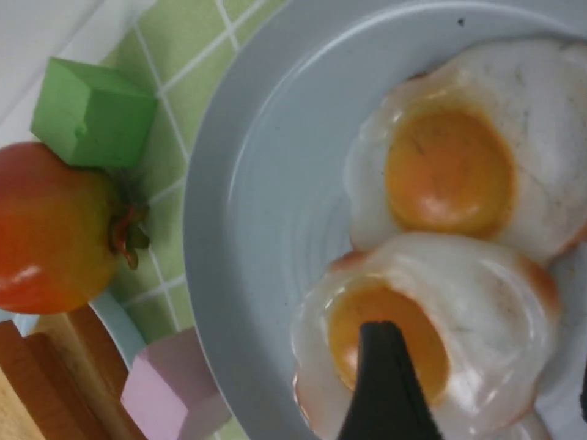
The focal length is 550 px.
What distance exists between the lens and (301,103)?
194mm

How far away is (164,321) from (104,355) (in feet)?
0.145

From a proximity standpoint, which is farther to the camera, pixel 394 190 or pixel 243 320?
pixel 243 320

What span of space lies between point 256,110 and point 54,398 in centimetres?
18.1

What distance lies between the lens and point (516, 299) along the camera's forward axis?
0.149m

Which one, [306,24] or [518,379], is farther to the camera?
[306,24]

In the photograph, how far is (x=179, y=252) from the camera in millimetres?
254

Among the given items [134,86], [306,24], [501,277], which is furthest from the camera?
[134,86]

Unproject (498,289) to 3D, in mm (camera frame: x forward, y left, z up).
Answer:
(151, -55, -19)

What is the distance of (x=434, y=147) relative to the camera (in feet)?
0.521

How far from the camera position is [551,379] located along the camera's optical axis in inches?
6.14

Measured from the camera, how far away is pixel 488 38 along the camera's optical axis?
0.499ft

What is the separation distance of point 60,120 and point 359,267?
142mm

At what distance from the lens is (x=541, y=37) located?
0.144 metres

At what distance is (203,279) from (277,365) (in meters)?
0.046

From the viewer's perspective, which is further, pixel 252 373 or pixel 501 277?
pixel 252 373

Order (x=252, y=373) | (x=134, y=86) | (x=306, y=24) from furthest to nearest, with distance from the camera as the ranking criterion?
(x=134, y=86), (x=252, y=373), (x=306, y=24)

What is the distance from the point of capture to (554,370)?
15.5 centimetres

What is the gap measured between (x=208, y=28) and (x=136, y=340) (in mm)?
151

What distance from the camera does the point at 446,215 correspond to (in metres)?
0.160

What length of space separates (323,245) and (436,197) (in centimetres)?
5.2

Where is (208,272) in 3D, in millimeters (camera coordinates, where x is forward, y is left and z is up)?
(225, 35, -22)

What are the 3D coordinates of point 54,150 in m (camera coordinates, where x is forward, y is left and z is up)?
(0.233, 0.102, 0.030)
